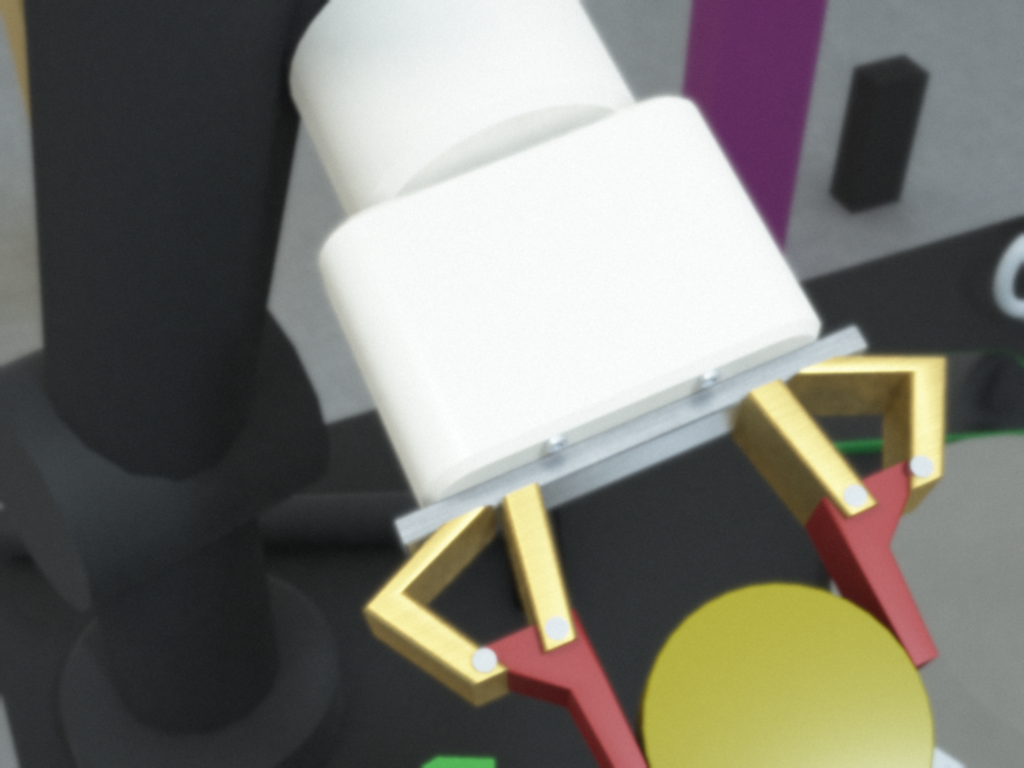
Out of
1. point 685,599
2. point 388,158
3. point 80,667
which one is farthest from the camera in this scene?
point 685,599

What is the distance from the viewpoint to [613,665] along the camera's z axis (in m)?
0.662

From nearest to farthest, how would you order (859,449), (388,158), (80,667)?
(388,158)
(80,667)
(859,449)

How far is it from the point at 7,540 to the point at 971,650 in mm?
462

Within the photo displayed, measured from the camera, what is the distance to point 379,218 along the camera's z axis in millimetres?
297

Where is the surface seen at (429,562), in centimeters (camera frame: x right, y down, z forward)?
(-1.6, 3.5, 27.7)

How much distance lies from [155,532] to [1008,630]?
410mm

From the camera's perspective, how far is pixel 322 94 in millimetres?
312

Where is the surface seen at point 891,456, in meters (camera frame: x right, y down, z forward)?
(0.080, 0.015, 0.301)

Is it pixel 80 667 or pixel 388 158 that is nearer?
pixel 388 158

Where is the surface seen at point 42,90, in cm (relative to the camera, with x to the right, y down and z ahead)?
(-11.2, -7.0, 33.9)

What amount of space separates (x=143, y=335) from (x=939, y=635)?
0.429 m

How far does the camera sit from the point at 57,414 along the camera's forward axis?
0.468 metres

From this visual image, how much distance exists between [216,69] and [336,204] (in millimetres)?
1864

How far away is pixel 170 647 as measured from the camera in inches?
21.70

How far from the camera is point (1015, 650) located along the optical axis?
667 millimetres

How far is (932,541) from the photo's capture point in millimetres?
711

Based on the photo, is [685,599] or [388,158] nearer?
[388,158]

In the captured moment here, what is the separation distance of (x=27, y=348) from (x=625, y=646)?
4.685ft

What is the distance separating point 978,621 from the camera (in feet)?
2.229

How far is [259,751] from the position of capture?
58.5cm

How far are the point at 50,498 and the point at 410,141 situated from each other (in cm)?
23.1
